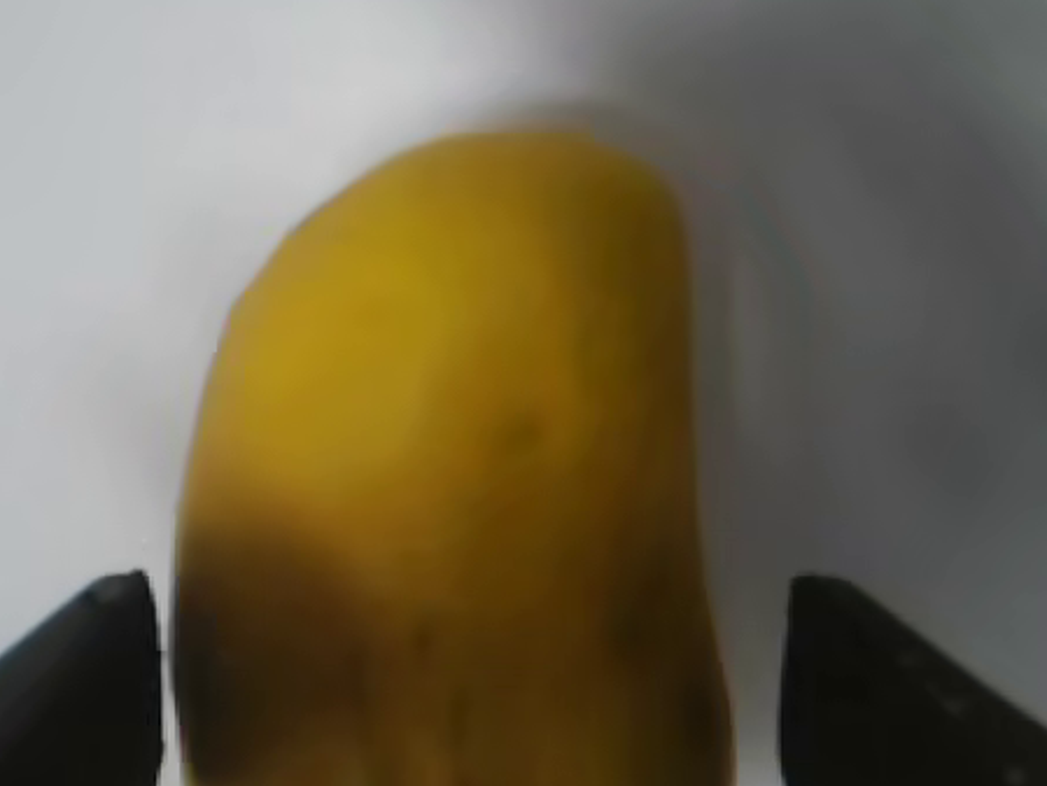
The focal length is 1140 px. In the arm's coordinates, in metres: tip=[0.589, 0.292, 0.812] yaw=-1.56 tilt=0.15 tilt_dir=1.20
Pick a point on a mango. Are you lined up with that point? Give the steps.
Mango: pixel (453, 577)
Going straight down, the gripper lands at: (467, 690)
Error right in the picture ≈ -0.001 m
Error up in the picture ≈ 0.017 m
Picture right, in the arm's axes = (cos(yaw), sin(yaw)) = (cos(-1.56), sin(-1.56)) = (0.011, -1.000)
Picture up, in the arm's axes = (-sin(yaw), cos(yaw)) = (1.000, 0.011)
Move = error right × picture right + error up × picture up = -0.001 × (0.011, -1.000) + 0.017 × (1.000, 0.011) = (0.017, 0.001) m
New position = tip + move = (0.589, 0.292) + (0.017, 0.001) = (0.606, 0.293) m
Length of the move = √(0.017² + 0.001²) = 0.017 m
Lined up (within 0.02 m)? 0.017 < 0.02, so yes
